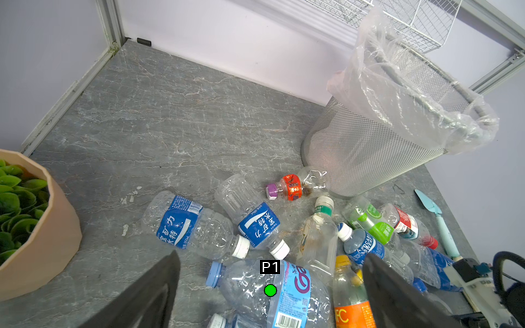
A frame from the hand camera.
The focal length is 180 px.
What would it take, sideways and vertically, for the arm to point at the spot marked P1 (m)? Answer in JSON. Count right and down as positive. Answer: {"right_m": 0.008, "down_m": 0.205}
